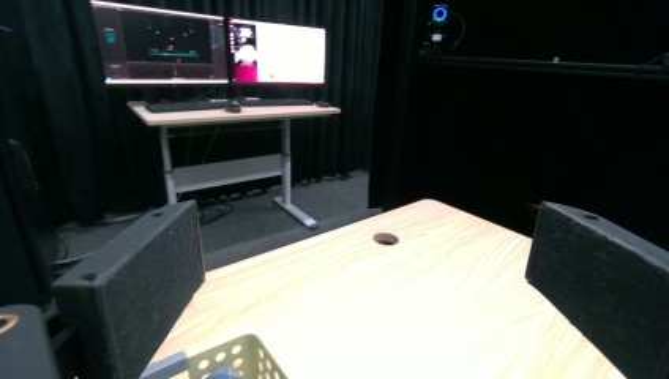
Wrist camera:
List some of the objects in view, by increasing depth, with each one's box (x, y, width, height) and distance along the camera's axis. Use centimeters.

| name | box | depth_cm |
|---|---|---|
| olive green plastic basket | [188, 335, 99, 44] | 32.3 |
| standing desk | [153, 201, 470, 178] | 52.9 |
| computer monitor | [92, 0, 137, 85] | 163.3 |
| black keyboard | [145, 99, 87, 13] | 169.6 |
| standing desk | [128, 101, 213, 128] | 197.4 |
| black keyboard | [235, 98, 79, 9] | 199.5 |
| computer monitor | [229, 19, 98, 66] | 201.3 |

